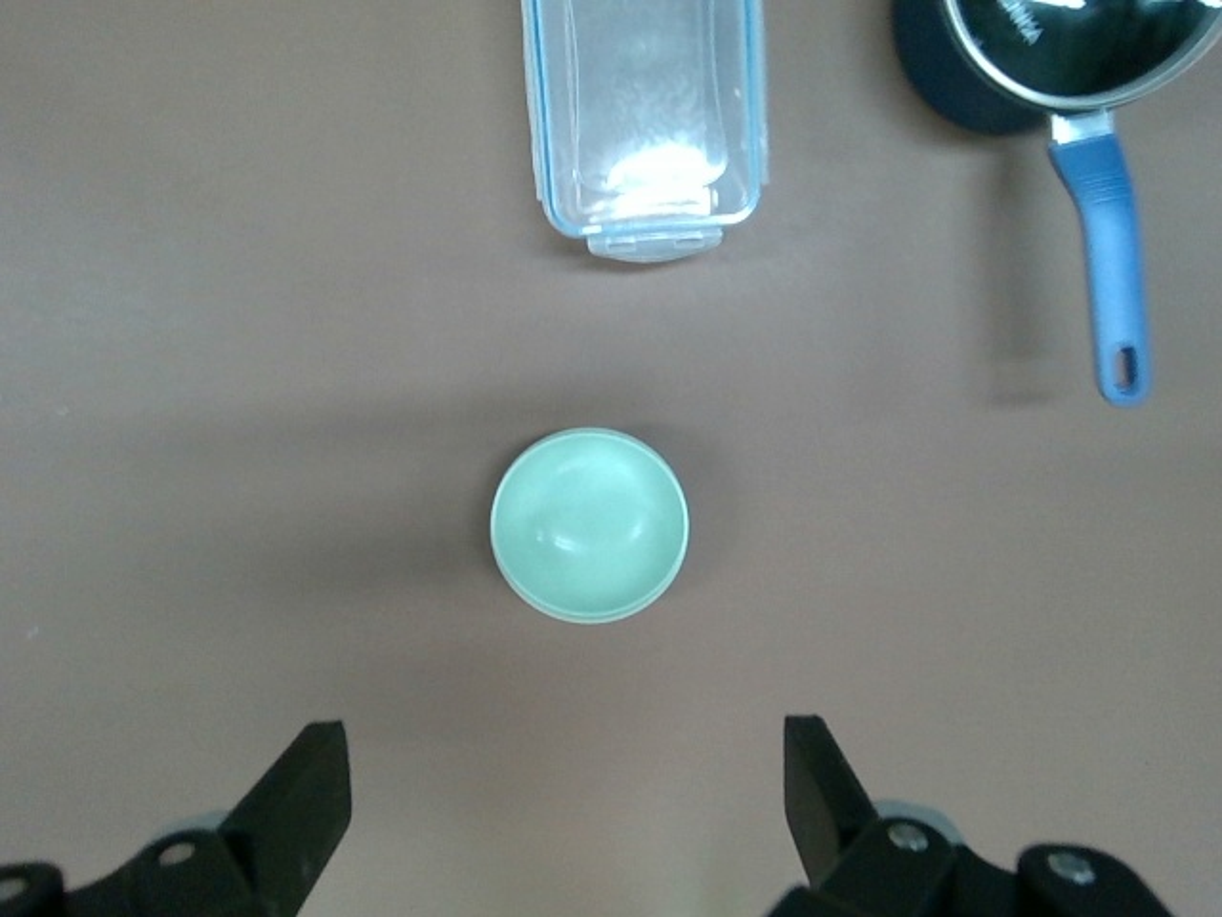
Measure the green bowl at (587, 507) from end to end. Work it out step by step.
Actual span ≈ 13.9 cm
Endpoints: (491, 525), (688, 525)
Apparent span = 688 - 491 = 197 px
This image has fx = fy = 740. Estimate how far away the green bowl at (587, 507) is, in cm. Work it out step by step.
Distance from the camera = focal length * actual span / apparent span = 740 * 13.9 / 197 = 52.2 cm
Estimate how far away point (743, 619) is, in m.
0.56
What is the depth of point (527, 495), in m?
0.53
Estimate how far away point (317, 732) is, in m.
0.14
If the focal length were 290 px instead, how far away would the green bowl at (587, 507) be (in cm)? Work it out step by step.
Distance from the camera = focal length * actual span / apparent span = 290 * 13.9 / 197 = 20.5 cm
